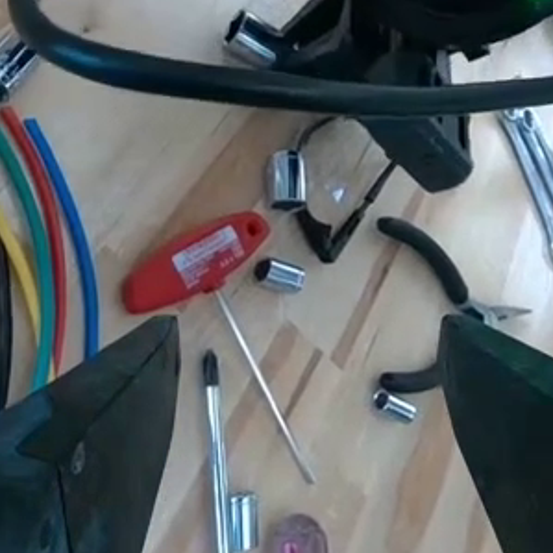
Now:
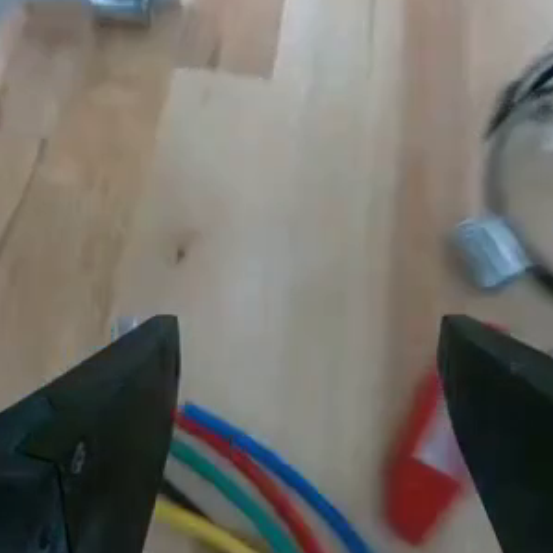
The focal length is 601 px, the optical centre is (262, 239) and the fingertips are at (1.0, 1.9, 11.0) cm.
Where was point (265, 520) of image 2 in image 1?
[37, 225]
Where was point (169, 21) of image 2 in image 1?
out of view
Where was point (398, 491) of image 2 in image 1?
[140, 276]
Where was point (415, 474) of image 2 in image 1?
[160, 272]
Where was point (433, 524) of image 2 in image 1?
[155, 310]
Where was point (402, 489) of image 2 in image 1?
[144, 276]
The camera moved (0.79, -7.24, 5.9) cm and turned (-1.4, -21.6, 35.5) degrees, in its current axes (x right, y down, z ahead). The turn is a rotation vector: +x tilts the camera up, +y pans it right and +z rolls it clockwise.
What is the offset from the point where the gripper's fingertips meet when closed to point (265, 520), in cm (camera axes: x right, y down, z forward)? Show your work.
Same point in image 1: (37, 225)
Lens distortion: small
Corrected for the turn = (37, 225) rotated by (1.4, 21.6, -35.5) degrees = (287, 271)
Parallax in y = 271 − 520 = -249 px
Pixels from centre = 271 − 239 = 32 px
Depth = (focal length × move down − pixels from centre × move ahead) / parallax = (601 × (-7.24) − 32 × 5.9) / (-249) = (-4351.24 − 188.8) / (-249) = -4540.04 / (-249) = 18.2 cm
Right of the camera = (x − centre x) × depth / focal length = (265 − 262) × 18.2 / 601 = 0.1 cm
Down from the camera = (y − centre y) × depth / focal length = (520 − 239) × 18.2 / 601 = 8.5 cm
From the fingertips = (right, down, depth) − fingertips = (0.1, 8.5, 18.2) − (1.0, 1.9, 11.0) = (-0.9, 6.6, 7.2) cm
Is that point where the fingertips would close? no
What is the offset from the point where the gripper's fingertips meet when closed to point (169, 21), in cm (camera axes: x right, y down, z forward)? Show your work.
Same point in image 1: out of view, so can't triangulate
Depth by eye ≈ 27.7 cm
Right of the camera = (x − centre x) × depth / focal length = (169 − 262) × 27.7 / 601 = -4.3 cm
Down from the camera = (y − centre y) × depth / focal length = (21 − 239) × 27.7 / 601 = -10.0 cm
From the fingertips = (right, down, depth) − fingertips = (-4.3, -10.0, 27.7) − (1.0, 1.9, 11.0) = (-5.3, -11.9, 16.7) cm
Is that point where the fingertips would close? no
